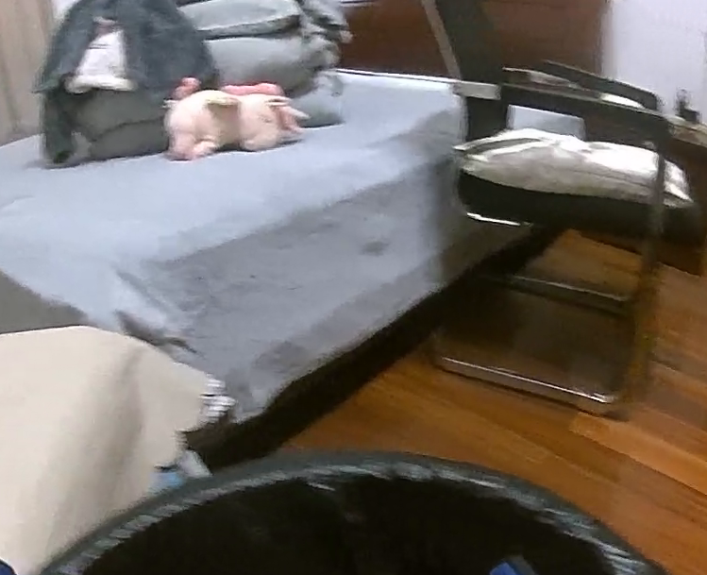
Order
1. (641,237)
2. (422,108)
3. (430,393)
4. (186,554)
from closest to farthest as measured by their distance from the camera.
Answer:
(186,554) → (641,237) → (430,393) → (422,108)

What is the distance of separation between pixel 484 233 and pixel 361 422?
23.31 inches

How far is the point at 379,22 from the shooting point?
2.491 metres

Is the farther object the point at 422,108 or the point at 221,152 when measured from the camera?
the point at 422,108

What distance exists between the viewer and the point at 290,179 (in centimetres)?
101.5

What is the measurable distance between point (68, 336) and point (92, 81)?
1105 mm

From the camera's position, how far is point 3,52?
2.193 meters

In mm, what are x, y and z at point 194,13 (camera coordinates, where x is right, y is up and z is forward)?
(-378, 744, 1379)

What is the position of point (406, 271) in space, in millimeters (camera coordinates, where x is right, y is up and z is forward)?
(109, 35, 1201)

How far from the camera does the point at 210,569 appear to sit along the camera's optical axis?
0.887ft

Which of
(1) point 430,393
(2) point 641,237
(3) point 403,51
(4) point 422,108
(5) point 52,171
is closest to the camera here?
(2) point 641,237

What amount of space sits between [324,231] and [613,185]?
53.1cm

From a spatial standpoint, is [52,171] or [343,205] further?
[52,171]

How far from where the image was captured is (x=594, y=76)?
1.285 meters

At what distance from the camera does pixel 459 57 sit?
1.044m

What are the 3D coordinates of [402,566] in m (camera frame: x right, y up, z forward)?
(0.030, -0.147, 0.286)

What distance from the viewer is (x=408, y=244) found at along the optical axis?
46.87 inches

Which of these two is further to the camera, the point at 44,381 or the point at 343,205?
the point at 343,205

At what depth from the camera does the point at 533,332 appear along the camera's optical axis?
4.572 ft

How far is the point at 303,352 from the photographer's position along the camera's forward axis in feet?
3.233

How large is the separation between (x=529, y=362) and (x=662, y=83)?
4.631 ft

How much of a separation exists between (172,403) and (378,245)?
0.722 metres

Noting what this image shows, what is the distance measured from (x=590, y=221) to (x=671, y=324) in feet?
2.309
